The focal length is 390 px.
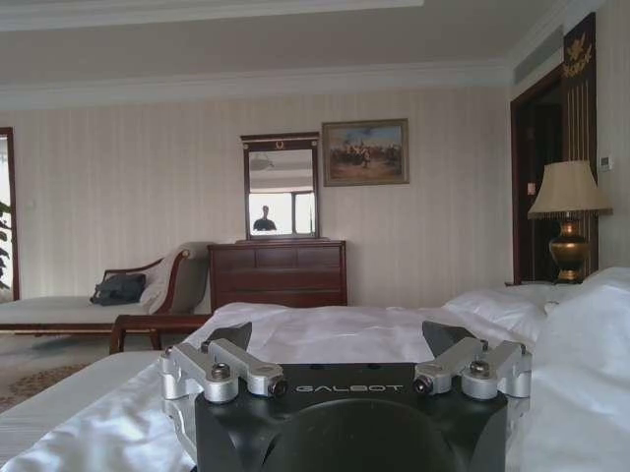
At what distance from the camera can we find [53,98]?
3.789 meters

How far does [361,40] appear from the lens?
122.49 inches

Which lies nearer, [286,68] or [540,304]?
[540,304]

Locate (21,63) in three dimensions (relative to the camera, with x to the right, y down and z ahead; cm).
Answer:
(-253.3, -153.2, 329.6)

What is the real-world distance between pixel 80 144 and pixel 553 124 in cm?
438.5

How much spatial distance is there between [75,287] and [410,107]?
3.690m

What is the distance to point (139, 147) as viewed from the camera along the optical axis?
3.748 meters

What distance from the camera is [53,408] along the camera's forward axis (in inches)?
44.77

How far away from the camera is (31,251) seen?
12.559 feet

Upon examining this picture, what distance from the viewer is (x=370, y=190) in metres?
3.640

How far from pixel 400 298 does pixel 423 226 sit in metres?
0.709

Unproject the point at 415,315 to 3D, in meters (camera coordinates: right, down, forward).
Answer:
(0.390, 0.289, 1.530)

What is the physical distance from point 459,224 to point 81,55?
3.583 metres

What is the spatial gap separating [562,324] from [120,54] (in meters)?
3.731

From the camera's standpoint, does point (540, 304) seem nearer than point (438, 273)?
Yes

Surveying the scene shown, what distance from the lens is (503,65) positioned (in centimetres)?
352.9

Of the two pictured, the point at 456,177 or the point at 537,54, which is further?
the point at 456,177

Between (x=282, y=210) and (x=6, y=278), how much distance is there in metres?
2.904

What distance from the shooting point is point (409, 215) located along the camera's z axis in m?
3.626

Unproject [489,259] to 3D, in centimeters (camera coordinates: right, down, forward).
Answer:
(160.2, 16.0, 358.5)

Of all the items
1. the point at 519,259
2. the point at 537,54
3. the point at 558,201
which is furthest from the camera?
the point at 519,259

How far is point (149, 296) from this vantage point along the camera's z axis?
3.194 metres

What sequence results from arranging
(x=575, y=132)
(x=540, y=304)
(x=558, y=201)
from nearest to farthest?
(x=540, y=304) < (x=558, y=201) < (x=575, y=132)
